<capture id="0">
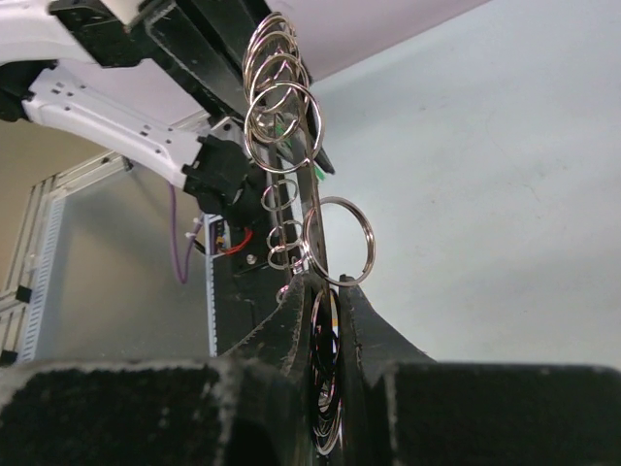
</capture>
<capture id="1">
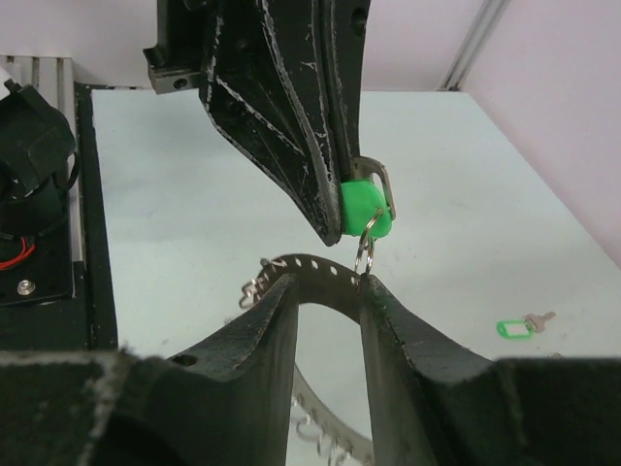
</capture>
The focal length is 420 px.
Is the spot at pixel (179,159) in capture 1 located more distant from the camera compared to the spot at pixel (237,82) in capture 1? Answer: Yes.
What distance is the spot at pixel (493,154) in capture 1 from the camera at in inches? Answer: 29.1 inches.
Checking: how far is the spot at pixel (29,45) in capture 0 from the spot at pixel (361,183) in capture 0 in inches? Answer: 16.2 inches.
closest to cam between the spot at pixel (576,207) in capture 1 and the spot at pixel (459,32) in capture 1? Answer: The spot at pixel (576,207) in capture 1.
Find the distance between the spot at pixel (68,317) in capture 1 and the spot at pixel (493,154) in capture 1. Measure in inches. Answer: 27.1 inches.
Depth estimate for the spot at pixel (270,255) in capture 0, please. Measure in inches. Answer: 22.1 inches.
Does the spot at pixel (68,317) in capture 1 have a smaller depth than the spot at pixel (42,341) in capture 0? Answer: Yes.
